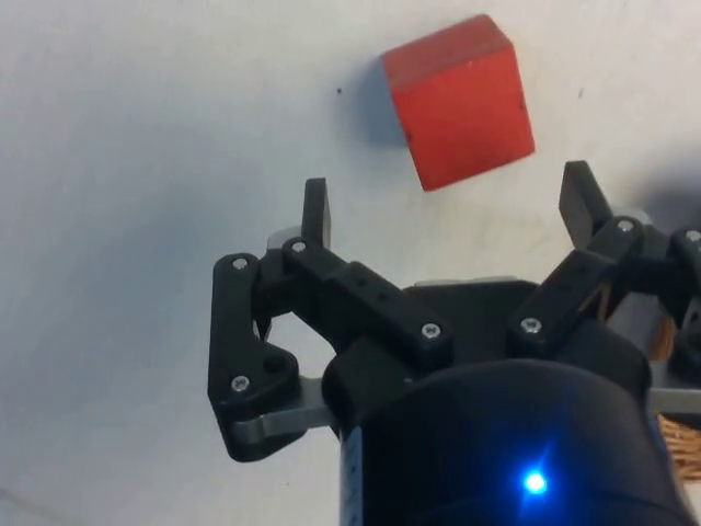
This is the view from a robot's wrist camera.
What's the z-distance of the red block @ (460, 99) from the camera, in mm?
268 millimetres
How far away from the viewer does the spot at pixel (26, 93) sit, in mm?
311 millimetres
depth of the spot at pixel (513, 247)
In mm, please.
367 millimetres
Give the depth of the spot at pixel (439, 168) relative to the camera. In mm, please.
285 millimetres
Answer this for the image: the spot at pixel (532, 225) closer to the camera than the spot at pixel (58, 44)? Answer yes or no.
No
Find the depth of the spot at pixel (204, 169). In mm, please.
335 millimetres
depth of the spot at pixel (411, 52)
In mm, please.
295 millimetres
